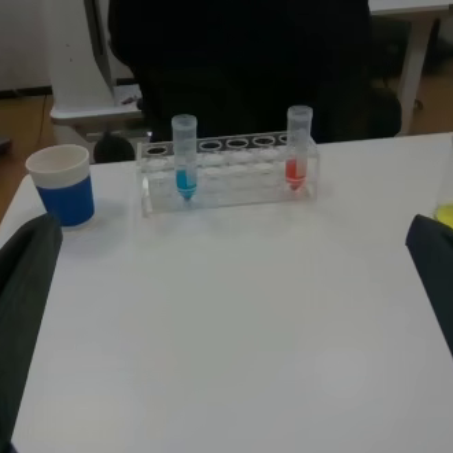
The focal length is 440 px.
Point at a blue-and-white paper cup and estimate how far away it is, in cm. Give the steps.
Location: (56, 165)
Endpoints: (56, 145), (64, 226)
Size in pixels = √((64 - 56)² + (226 - 145)²) = 81 px
True size ≈ 10.6 cm
Distance from the camera = focal length × true size / size in pixels = 440 × 10.6 / 81 = 57.6 cm
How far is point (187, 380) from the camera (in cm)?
38.6
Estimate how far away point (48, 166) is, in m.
0.566
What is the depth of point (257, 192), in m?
0.604
